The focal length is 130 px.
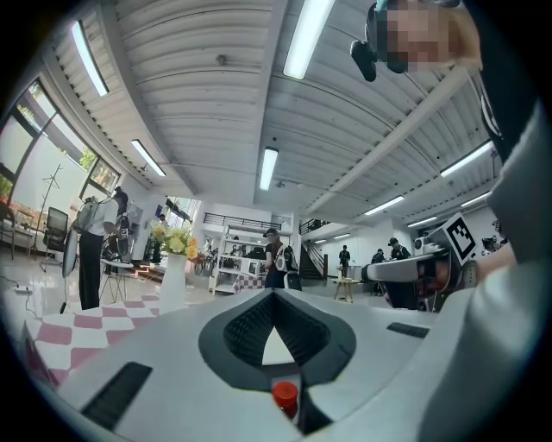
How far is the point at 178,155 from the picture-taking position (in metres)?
2.37

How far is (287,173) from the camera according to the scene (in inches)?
112.34

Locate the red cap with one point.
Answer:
(285,394)

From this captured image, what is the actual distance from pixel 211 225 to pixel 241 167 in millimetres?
3648

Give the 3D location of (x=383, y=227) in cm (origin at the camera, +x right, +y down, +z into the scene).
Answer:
(421.9, 27.7, 431.6)

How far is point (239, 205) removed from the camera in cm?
413.3

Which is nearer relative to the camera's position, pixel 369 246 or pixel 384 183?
pixel 384 183

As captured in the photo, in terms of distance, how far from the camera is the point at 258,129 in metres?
1.60

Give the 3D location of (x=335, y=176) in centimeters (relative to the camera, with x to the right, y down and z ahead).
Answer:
(131.6, -99.5, 271.8)

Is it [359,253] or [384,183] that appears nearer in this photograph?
[384,183]

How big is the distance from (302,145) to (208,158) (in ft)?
6.51

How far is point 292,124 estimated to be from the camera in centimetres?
168.9

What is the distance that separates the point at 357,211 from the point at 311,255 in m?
2.93

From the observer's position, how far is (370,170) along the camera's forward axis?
2.31m

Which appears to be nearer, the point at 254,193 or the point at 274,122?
the point at 274,122

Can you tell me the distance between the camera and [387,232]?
4.13 meters

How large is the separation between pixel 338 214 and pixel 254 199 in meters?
3.15

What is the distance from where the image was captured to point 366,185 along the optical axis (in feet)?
9.13
